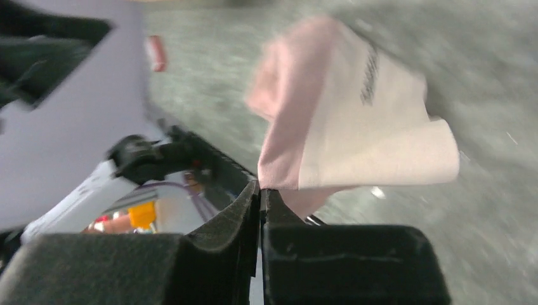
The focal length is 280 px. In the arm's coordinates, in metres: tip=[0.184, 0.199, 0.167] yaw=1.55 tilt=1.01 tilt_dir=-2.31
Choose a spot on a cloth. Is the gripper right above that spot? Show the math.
Cloth: at (370, 119)
Where the gripper would land: (403, 140)
Offset right in the image: about -0.013 m
Offset up in the image: about 0.022 m
Image right, in the arm's axes = (cos(yaw), sin(yaw)) = (cos(1.55), sin(1.55)) = (0.021, 1.000)
Image up, in the arm's axes = (-sin(yaw), cos(yaw)) = (-1.000, 0.021)
Move = offset right * image right + offset up * image up = -0.013 * (0.021, 1.000) + 0.022 * (-1.000, 0.021) = (-0.022, -0.013) m
Goal = tip + move = (0.184, 0.199) + (-0.022, -0.013) = (0.162, 0.186) m
Distance to move = sqrt((-0.022)^2 + (-0.013)^2) = 0.026 m
Lined up (within 0.02 m)? 0.026 >= 0.02, so no
